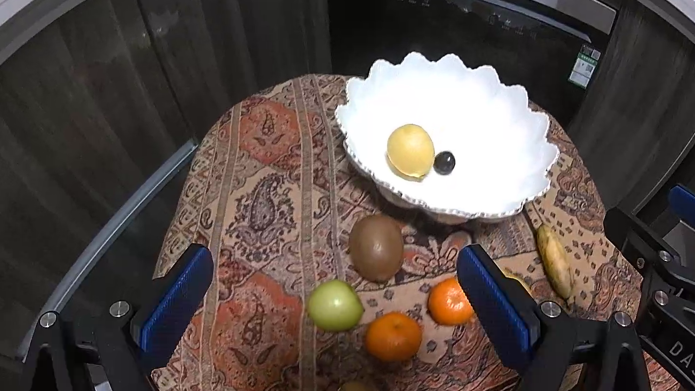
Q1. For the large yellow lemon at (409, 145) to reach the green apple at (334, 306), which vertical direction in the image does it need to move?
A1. Down.

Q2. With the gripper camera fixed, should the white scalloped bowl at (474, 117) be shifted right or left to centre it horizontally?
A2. Left.

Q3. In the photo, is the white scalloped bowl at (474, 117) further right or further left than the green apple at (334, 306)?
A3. Right.

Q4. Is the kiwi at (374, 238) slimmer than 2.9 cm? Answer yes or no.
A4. No.

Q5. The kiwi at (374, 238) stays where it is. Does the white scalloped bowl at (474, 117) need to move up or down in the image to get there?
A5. Down.

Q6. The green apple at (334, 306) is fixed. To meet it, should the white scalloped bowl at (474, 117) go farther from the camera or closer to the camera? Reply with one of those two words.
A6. Closer.

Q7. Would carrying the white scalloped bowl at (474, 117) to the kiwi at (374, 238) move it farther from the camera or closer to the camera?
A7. Closer.

